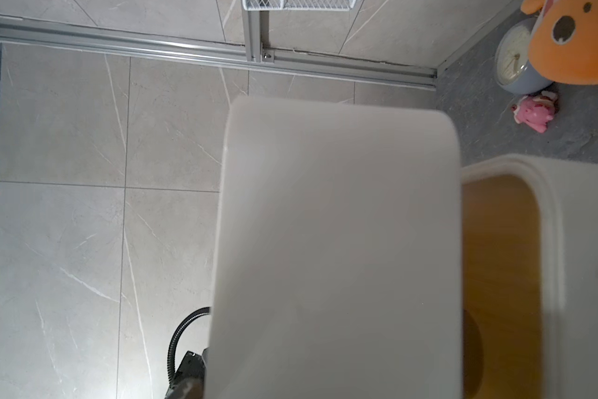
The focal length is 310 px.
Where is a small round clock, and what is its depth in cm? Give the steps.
Position in the image: (517, 75)
Endpoints: (510, 28), (527, 93)
Span in the image = sqrt((527 - 510)^2 + (93 - 28)^2) = 67 px
Physical span: about 8.8 cm
Depth = focal length * physical span / span in the image = 310 * 8.8 / 67 = 40.7 cm
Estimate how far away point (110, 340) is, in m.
0.657
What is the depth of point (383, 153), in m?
0.074
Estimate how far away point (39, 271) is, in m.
0.641
